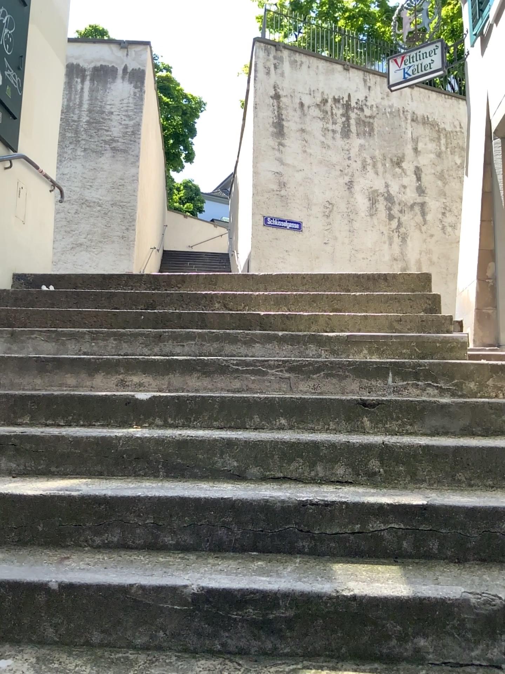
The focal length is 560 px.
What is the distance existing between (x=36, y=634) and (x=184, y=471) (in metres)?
0.71

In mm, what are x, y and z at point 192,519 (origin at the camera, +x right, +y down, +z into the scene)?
(-190, 566, 1730)

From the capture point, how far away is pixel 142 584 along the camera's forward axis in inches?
55.7

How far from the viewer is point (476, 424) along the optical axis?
7.36 ft

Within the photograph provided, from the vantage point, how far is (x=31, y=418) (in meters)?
2.32

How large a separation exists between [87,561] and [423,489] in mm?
1064

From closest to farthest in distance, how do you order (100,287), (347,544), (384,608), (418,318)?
(384,608)
(347,544)
(418,318)
(100,287)

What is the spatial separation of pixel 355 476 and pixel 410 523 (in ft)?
0.95

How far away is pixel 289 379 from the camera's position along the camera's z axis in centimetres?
263

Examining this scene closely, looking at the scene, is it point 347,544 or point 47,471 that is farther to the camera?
point 47,471

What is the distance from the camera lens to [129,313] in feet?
11.2

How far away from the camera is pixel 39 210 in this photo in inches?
170

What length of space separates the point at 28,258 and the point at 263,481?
309 cm

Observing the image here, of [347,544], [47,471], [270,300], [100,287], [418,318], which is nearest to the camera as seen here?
[347,544]

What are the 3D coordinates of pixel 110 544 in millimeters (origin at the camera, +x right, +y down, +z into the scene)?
(-440, 644, 1723)

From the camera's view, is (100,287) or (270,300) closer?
(270,300)

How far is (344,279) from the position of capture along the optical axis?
12.7ft

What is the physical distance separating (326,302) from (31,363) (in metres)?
1.75

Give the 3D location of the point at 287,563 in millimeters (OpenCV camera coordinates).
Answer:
(94, 646, 1589)

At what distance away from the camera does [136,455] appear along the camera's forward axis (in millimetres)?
2074

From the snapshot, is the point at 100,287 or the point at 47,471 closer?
the point at 47,471

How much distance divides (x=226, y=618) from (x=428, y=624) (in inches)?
19.6

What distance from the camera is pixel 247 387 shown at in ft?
8.40
